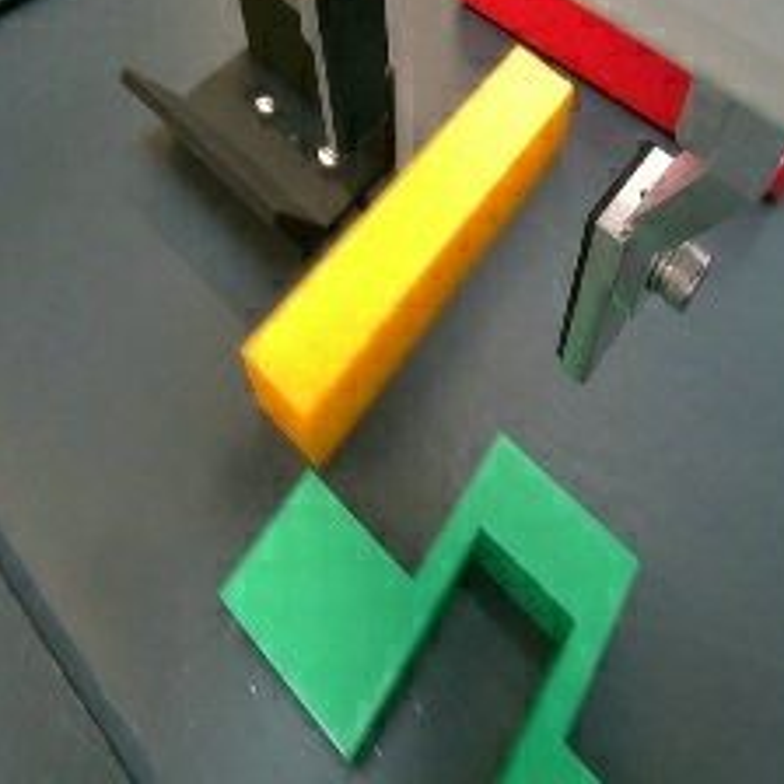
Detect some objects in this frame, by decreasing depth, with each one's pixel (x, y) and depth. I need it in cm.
- yellow rectangular block: [330, 348]; 22.1 cm
- green zigzag block: [320, 596]; 18.8 cm

